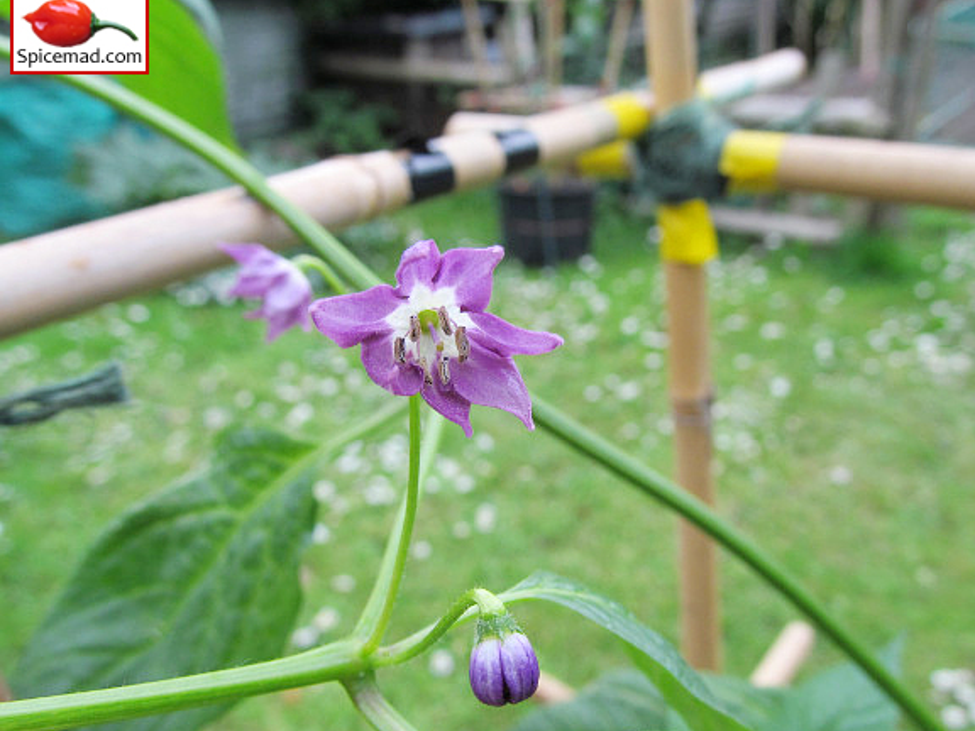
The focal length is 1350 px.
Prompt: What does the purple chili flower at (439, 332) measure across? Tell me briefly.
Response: Somewhere near 0.8 inches.

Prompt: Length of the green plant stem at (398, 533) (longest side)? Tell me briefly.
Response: I'd guess 1.1 inches.

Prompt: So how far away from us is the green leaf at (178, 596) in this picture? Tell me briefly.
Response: I'd say 7.0 inches.

